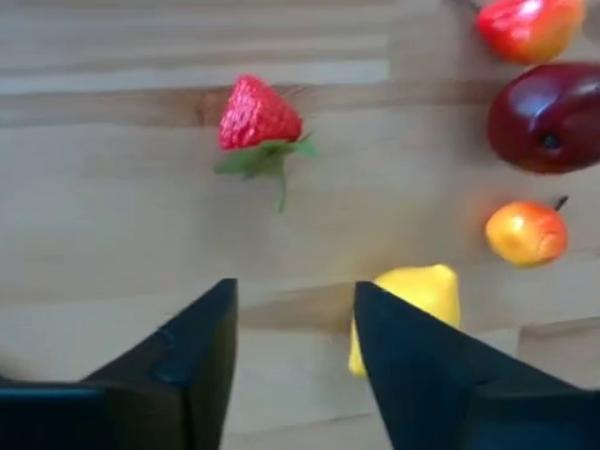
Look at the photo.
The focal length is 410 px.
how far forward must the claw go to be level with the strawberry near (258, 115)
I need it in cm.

5.3 centimetres.

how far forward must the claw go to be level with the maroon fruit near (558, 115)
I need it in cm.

5.9 centimetres.

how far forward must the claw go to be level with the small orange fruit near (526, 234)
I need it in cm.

7.4 centimetres.

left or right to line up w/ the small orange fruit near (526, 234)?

Right.

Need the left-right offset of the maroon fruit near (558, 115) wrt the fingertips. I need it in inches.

4.0 inches right.

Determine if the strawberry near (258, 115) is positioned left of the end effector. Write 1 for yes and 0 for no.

1

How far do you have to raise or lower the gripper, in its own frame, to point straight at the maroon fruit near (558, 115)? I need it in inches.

1.7 inches up.

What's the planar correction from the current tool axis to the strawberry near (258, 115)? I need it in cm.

1.0 centimetres left, then 4.4 centimetres up.

